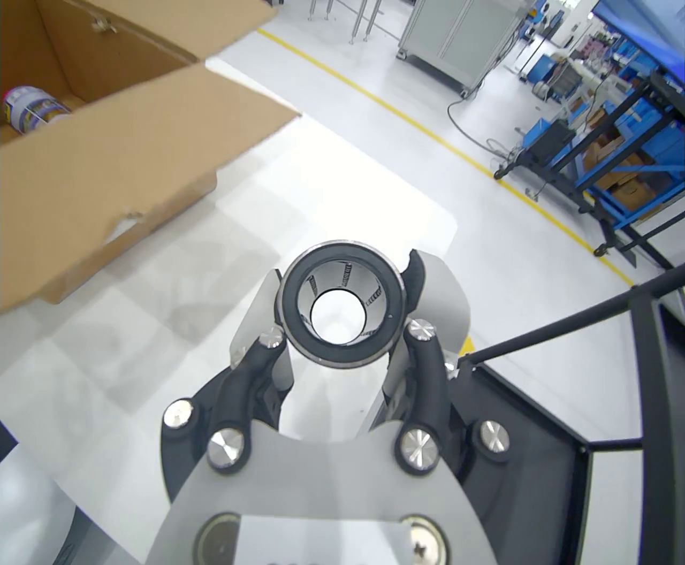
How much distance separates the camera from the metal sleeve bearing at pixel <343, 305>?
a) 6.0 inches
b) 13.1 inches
b) 13.1 inches
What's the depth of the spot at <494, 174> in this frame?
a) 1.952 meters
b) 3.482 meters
a) 1.952 meters
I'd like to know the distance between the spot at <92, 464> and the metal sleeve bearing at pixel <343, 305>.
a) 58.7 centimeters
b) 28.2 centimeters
b) 28.2 centimeters
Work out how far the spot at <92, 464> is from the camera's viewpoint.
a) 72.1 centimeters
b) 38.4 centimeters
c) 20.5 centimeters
c) 20.5 centimeters
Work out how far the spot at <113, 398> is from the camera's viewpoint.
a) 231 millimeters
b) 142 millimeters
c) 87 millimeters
a) 231 millimeters
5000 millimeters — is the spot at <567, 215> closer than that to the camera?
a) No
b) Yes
b) Yes
